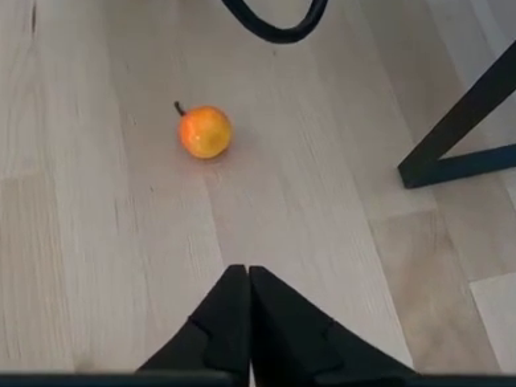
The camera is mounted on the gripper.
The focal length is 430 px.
To grasp the fruit near (x=204, y=122), the gripper must open about three centimetres.
The camera is separated from the fruit near (x=204, y=122) by twenty-six centimetres.
